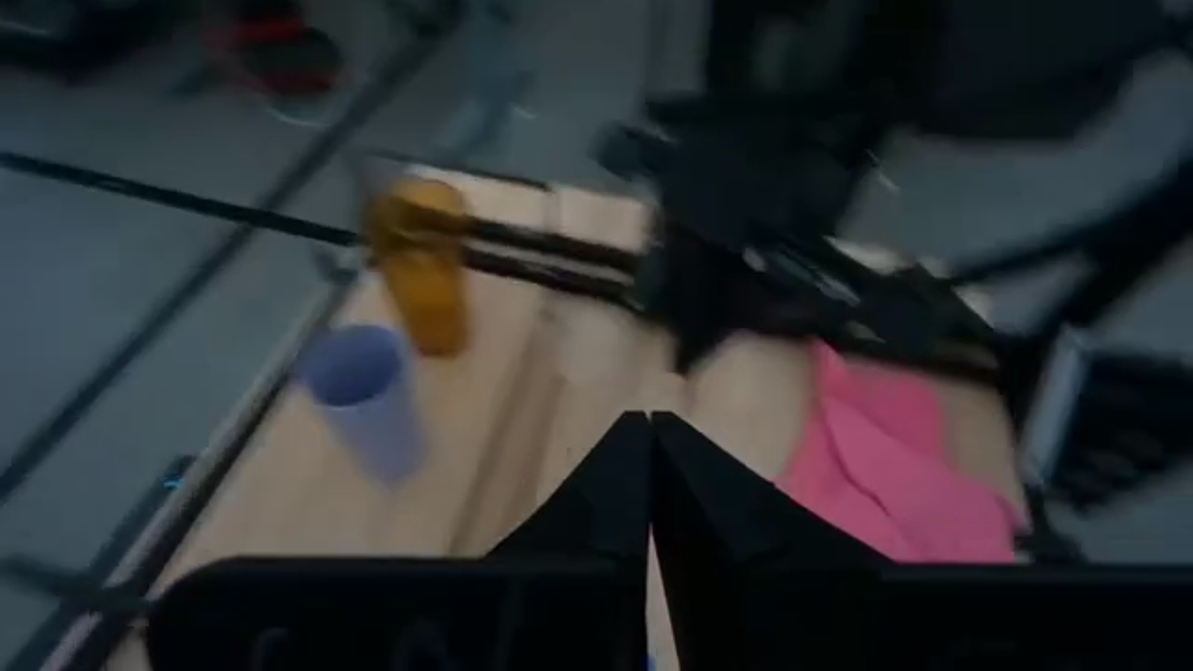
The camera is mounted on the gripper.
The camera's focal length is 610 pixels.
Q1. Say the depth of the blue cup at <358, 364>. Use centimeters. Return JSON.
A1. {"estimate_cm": 46.6}

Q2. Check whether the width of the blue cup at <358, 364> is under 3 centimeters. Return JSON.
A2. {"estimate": false}

